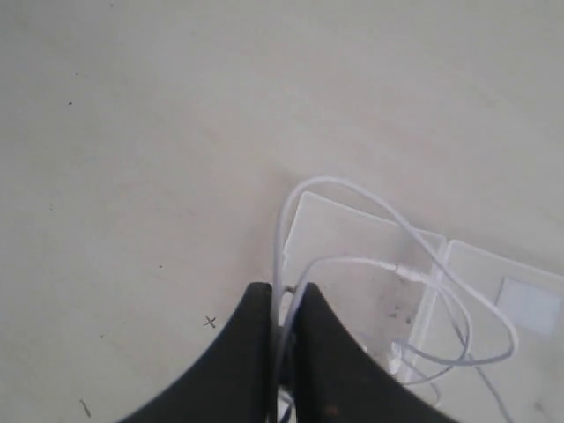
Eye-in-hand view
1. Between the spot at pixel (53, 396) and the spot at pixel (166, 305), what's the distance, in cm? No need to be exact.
around 11 centimetres
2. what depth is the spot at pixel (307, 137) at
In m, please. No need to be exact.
around 0.31 metres
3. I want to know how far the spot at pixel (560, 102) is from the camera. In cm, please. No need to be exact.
around 28 centimetres
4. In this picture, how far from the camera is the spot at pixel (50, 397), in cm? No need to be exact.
around 32 centimetres
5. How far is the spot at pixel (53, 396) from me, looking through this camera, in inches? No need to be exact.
around 12 inches
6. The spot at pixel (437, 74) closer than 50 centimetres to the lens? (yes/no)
yes
